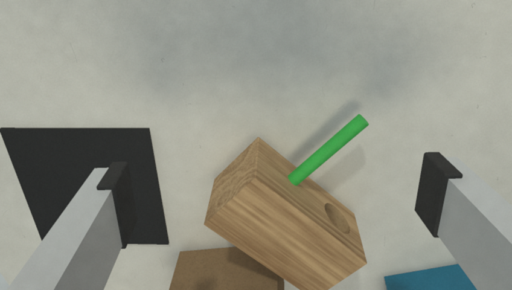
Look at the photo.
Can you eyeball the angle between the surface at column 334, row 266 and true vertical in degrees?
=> 90
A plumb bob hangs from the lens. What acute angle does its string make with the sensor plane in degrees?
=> 60
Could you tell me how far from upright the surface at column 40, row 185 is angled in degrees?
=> 90
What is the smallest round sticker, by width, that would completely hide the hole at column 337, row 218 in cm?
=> 2.1
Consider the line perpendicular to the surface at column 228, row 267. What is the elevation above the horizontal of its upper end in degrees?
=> 0
